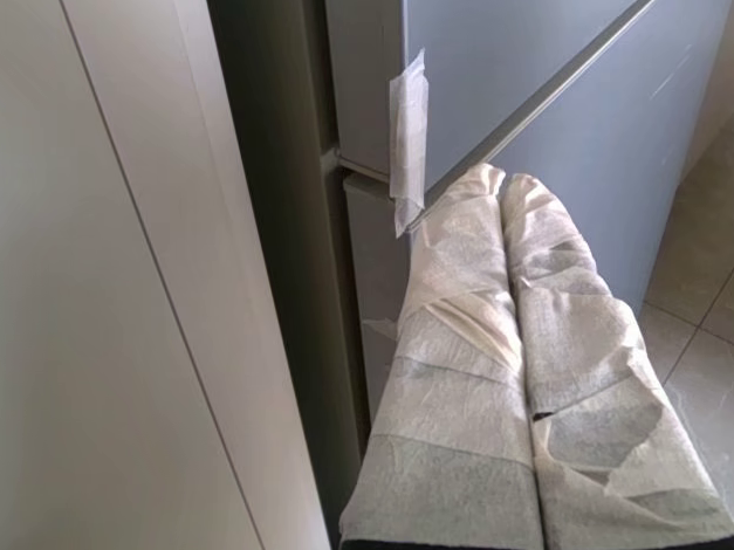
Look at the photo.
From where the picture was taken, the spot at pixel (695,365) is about 1265 mm away.
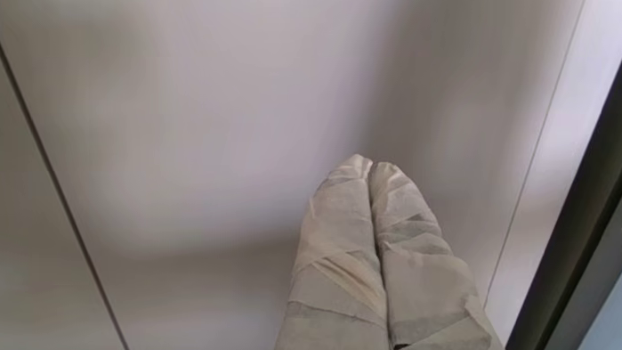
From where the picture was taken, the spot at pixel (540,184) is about 634 mm away.
